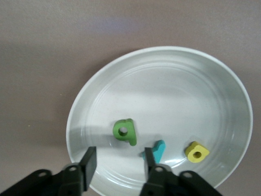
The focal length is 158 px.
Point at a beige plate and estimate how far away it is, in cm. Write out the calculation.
Pixel: (163, 81)
Edge pixels: (66, 129), (252, 111)
Size in pixels = sqrt((252 - 66)^2 + (129 - 111)^2) = 187 px
True size ≈ 19.2 cm
Depth = focal length * true size / size in pixels = 158 * 19.2 / 187 = 16.2 cm
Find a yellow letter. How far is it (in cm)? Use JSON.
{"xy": [196, 151], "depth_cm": 20.2}
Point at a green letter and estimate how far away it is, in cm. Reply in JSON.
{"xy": [125, 131], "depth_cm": 18.5}
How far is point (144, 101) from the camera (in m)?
0.177
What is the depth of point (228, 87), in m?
0.163
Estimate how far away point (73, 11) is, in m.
0.150
